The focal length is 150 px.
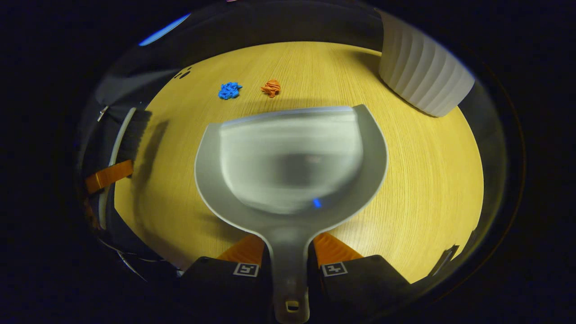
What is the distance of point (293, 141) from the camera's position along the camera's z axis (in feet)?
0.534

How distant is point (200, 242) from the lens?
136 millimetres

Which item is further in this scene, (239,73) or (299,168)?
(239,73)

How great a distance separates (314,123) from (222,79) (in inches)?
9.82

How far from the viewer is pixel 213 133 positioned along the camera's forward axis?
0.169 meters

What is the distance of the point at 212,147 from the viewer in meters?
0.165

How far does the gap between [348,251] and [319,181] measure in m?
0.086

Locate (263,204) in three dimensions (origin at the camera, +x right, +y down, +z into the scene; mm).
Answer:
(-28, 47, 148)

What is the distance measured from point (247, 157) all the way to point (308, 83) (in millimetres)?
172

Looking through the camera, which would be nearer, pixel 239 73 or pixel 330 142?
pixel 330 142

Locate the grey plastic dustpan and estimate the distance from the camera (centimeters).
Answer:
(290, 162), 15.8 centimeters

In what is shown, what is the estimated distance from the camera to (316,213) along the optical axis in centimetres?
13.6

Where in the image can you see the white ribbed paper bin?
[423, 77]

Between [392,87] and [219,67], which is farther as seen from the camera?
[219,67]

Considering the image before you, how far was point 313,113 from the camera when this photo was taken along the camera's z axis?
0.160 meters

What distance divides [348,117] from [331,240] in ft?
0.498

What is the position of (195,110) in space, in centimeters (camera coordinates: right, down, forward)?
(-17.5, -11.7, 21.2)

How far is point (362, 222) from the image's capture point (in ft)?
0.419

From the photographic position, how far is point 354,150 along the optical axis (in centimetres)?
15.0

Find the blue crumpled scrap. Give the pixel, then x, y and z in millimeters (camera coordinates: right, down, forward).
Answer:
(230,90), at (-99, -145, 198)
